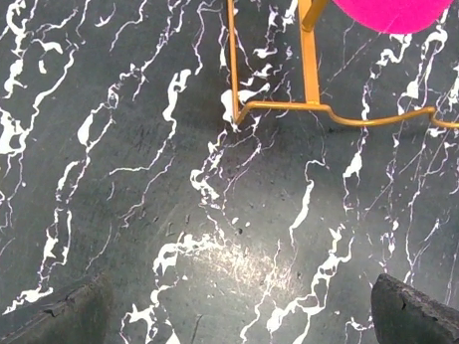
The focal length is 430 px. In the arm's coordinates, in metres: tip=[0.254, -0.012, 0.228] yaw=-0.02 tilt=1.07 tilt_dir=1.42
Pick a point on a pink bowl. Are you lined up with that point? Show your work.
Pink bowl: at (394, 10)
Where the gripper would land if it went straight down: (184, 298)
Gap right in the image ≈ 0.083 m
Gap up in the image ≈ 0.141 m
Image right, in the arm's axes = (cos(yaw), sin(yaw)) = (cos(-0.02), sin(-0.02)) = (1.000, -0.020)
Image up, in the arm's axes = (-sin(yaw), cos(yaw)) = (0.020, 1.000)
Move = gap right × image right + gap up × image up = 0.083 × (1.000, -0.020) + 0.141 × (0.020, 1.000) = (0.086, 0.139) m
Goal = tip + move = (0.254, -0.012) + (0.086, 0.139) = (0.340, 0.127) m
Distance to move = √(0.086² + 0.139²) = 0.163 m
Lined up (within 0.02 m)? 0.163 ≥ 0.02, so no
